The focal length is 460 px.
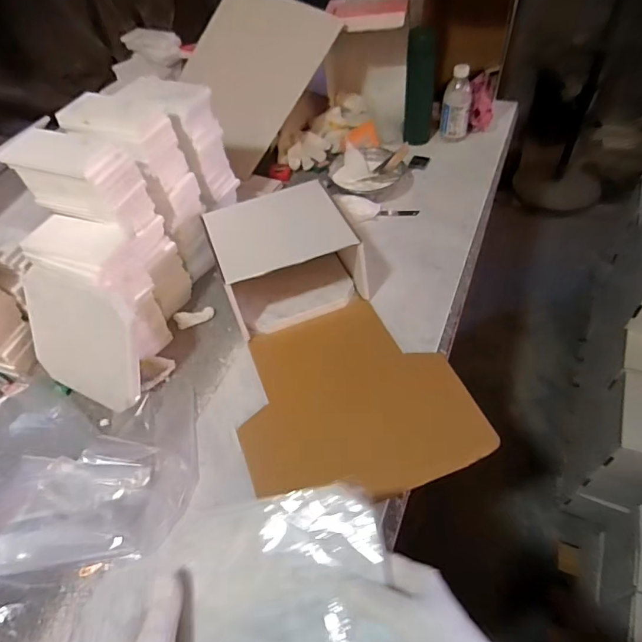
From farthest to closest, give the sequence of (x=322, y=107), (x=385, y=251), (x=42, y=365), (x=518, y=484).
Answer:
1. (x=518, y=484)
2. (x=322, y=107)
3. (x=385, y=251)
4. (x=42, y=365)

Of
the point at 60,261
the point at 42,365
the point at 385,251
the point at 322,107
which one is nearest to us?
the point at 60,261

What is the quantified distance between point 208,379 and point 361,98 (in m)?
0.896

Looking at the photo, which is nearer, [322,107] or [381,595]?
[381,595]

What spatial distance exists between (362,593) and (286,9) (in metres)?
1.239

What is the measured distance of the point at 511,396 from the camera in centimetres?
157.9

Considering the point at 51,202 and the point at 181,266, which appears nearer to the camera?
the point at 51,202

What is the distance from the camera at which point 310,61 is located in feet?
3.702

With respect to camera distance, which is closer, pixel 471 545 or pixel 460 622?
pixel 460 622

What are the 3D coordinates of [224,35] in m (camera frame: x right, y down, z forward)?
(-0.243, -0.718, 1.242)

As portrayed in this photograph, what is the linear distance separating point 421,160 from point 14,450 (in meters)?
1.006

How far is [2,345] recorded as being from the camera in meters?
0.750

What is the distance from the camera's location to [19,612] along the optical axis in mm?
545

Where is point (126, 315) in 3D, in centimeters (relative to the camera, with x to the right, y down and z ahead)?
(-26.7, -0.6, 64.5)

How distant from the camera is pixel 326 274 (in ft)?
2.748

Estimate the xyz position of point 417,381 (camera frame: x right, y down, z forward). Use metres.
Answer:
(0.150, 0.095, 0.697)

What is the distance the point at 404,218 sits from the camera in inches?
38.46

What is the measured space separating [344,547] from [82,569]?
38.6 centimetres

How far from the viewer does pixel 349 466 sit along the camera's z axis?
68.0cm

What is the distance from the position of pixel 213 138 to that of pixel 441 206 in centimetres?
47.8

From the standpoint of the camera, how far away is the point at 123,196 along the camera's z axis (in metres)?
0.697

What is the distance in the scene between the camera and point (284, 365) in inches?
29.31

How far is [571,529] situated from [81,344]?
150.8 cm
